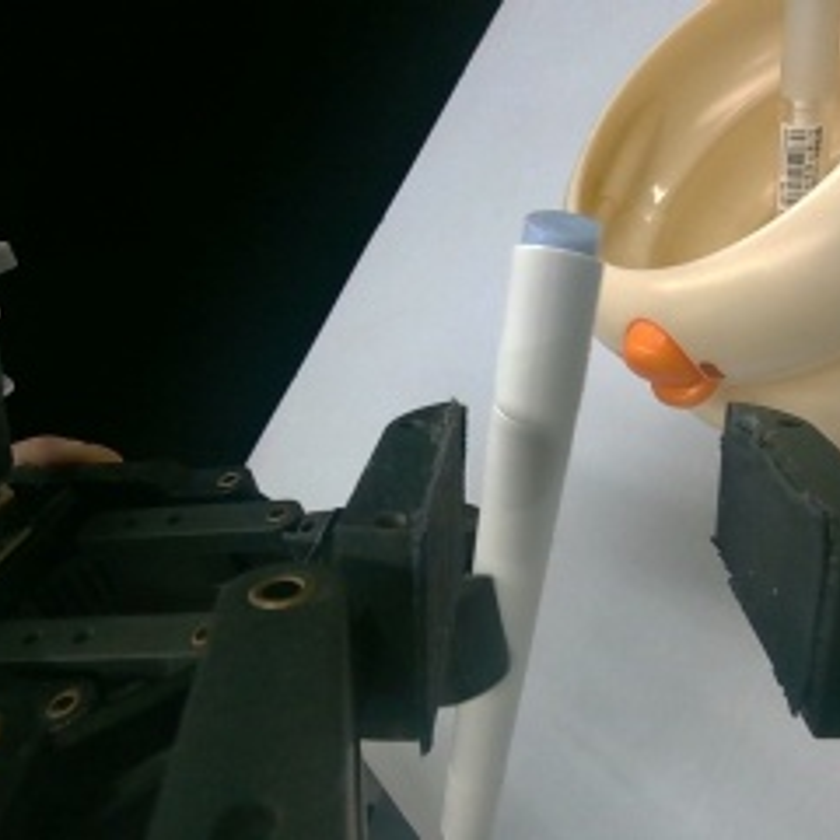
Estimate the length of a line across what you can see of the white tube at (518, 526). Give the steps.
Actual size: about 1.2 cm
Edges: (479, 521), (552, 532)
Size in the image = sqrt((552 - 479)^2 + (532 - 521)^2) = 74 px
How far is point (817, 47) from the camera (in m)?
0.155
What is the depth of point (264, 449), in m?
0.511
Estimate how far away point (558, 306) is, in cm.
10.2
